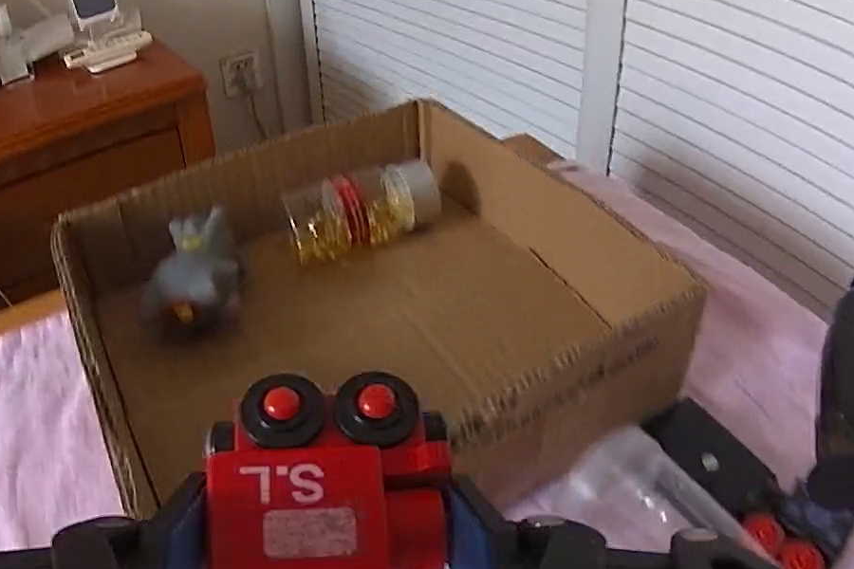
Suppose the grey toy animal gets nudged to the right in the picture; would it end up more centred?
Yes.
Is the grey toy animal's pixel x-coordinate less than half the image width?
Yes.
